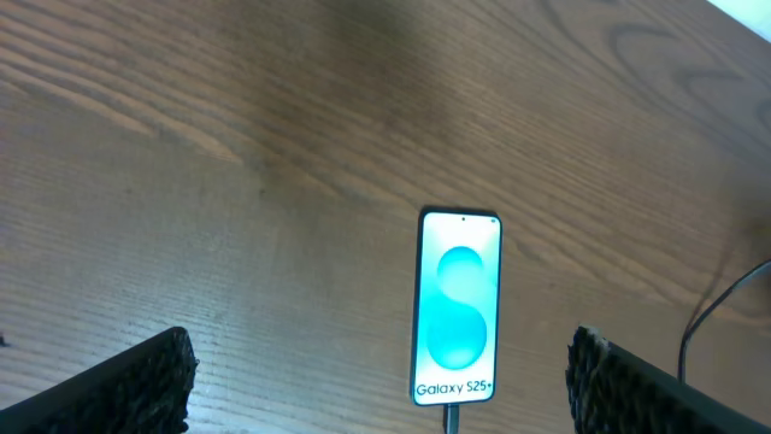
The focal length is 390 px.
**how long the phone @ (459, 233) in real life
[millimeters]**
159 millimeters

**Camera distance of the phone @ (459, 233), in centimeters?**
32 centimeters

